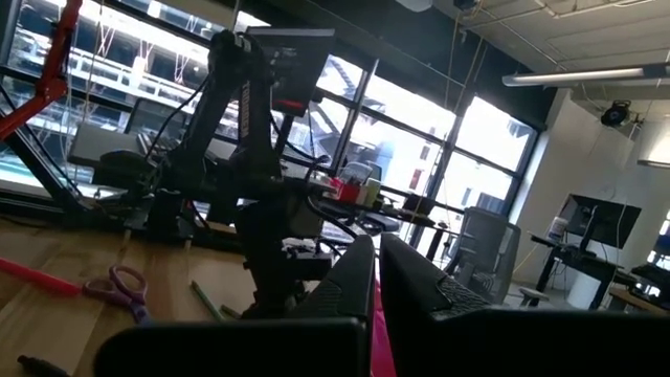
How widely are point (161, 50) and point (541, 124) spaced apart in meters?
4.17

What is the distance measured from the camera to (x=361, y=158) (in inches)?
140.30

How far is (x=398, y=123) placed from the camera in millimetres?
3603

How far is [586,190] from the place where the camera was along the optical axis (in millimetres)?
4276

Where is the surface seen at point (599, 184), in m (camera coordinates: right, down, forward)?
(3.288, -0.074, 4.304)

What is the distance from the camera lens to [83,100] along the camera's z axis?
2.70 metres

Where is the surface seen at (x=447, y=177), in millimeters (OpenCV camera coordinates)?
(1221, -151, 3924)

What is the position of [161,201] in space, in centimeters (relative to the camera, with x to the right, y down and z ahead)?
(-34.5, 2.1, 64.9)

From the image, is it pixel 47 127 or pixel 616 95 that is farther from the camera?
pixel 616 95

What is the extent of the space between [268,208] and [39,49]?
318.8 cm

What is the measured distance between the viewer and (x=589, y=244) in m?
3.06

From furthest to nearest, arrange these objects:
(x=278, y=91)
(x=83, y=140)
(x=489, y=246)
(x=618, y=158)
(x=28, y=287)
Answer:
1. (x=618, y=158)
2. (x=489, y=246)
3. (x=278, y=91)
4. (x=83, y=140)
5. (x=28, y=287)

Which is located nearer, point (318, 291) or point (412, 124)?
point (318, 291)

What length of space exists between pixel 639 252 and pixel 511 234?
8.184ft

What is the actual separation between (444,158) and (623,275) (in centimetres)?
192.7

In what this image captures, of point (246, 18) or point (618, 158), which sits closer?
point (246, 18)

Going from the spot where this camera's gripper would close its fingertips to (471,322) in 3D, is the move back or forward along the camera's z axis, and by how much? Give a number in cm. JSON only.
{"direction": "back", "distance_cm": 6.2}

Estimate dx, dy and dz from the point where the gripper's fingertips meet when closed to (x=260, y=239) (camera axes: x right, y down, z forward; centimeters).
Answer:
(-11.3, 4.3, 32.1)

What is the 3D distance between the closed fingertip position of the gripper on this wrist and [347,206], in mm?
2435

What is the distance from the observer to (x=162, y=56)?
2.81m

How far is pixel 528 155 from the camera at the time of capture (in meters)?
4.19

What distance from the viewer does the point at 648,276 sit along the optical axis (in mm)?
2219

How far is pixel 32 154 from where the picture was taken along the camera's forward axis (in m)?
0.54

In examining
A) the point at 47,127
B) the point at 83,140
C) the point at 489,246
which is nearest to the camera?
the point at 83,140

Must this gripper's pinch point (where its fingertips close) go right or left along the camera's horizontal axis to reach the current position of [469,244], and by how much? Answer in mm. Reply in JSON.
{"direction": "right", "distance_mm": 939}

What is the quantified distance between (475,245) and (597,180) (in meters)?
2.94

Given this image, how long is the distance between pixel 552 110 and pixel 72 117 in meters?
4.86
